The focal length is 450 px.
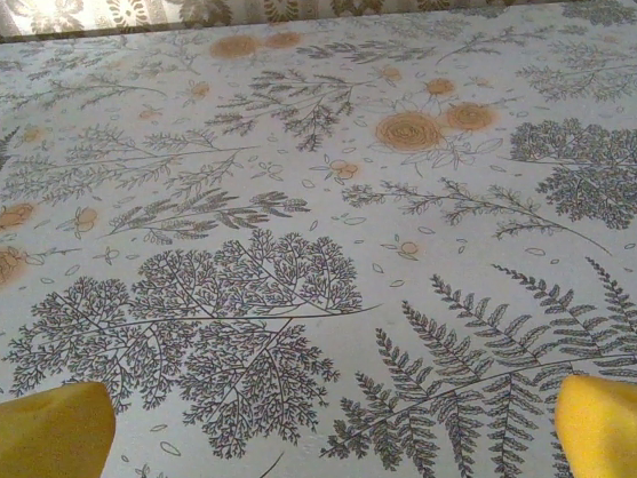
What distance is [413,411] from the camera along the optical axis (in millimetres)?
166

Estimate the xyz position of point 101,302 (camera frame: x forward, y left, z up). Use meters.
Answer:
(0.210, 0.101, -0.030)

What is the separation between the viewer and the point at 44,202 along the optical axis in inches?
10.22

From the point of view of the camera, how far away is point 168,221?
24.2cm

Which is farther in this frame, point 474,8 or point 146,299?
point 474,8

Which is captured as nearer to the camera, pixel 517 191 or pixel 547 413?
pixel 547 413

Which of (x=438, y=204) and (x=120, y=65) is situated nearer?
(x=438, y=204)

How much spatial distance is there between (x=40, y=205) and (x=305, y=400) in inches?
7.72

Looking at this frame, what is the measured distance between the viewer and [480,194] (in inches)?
9.28

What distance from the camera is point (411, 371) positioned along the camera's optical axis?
0.577ft

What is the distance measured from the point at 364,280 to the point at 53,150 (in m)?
0.227

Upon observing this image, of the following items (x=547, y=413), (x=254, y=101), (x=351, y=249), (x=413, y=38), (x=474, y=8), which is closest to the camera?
(x=547, y=413)

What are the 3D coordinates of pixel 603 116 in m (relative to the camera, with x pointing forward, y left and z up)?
(0.272, -0.179, 0.077)

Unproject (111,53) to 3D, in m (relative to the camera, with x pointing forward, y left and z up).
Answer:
(0.379, 0.176, 0.158)

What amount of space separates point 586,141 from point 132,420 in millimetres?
276

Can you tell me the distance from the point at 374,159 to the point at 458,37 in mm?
165

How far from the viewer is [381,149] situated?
0.267 metres

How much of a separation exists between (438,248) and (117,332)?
152 mm

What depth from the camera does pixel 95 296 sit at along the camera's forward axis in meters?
0.213

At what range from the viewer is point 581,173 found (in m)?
0.241

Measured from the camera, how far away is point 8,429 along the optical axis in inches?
2.85

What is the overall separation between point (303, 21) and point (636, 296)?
1.087 feet

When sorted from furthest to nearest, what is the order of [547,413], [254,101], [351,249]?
[254,101] > [351,249] > [547,413]
